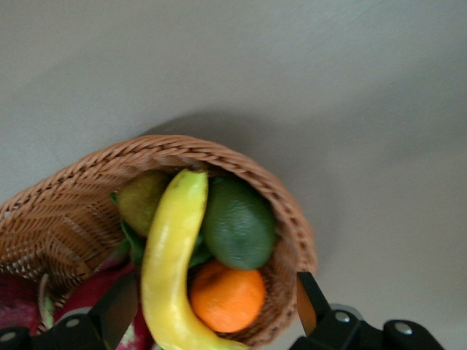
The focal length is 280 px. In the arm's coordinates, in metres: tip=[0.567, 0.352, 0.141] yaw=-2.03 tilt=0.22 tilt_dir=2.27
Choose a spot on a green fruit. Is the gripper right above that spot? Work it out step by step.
Green fruit: pixel (238, 222)
Where the gripper would land: (228, 225)
Offset right in the picture ≈ 0.009 m
Offset up in the picture ≈ 0.002 m
Picture right, in the arm's axes = (cos(yaw), sin(yaw)) = (cos(-2.03), sin(-2.03)) = (-0.443, -0.896)
Picture up, in the arm's axes = (-sin(yaw), cos(yaw)) = (0.896, -0.443)
Move = offset right × picture right + offset up × picture up = 0.009 × (-0.443, -0.896) + 0.002 × (0.896, -0.443) = (-0.002, -0.009) m
Target = tip + move = (0.567, 0.352) + (-0.002, -0.009) = (0.565, 0.343) m
Distance to move = √((-0.002)² + (-0.009)²) = 0.009 m
Lined up (within 0.02 m)? 0.009 < 0.02, so yes
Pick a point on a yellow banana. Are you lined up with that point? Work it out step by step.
Yellow banana: pixel (176, 328)
Where the gripper would land: (228, 225)
Offset right in the picture ≈ -0.042 m
Offset up in the picture ≈ -0.083 m
Picture right, in the arm's axes = (cos(yaw), sin(yaw)) = (cos(-2.03), sin(-2.03)) = (-0.443, -0.896)
Picture up, in the arm's axes = (-sin(yaw), cos(yaw)) = (0.896, -0.443)
Move = offset right × picture right + offset up × picture up = -0.042 × (-0.443, -0.896) + (-0.083) × (0.896, -0.443) = (-0.056, 0.074) m
Target = tip + move = (0.567, 0.352) + (-0.056, 0.074) = (0.511, 0.426) m
Distance to move = √((-0.056)² + 0.074²) = 0.093 m
Lined up (within 0.02 m)? 0.093 ≥ 0.02, so no
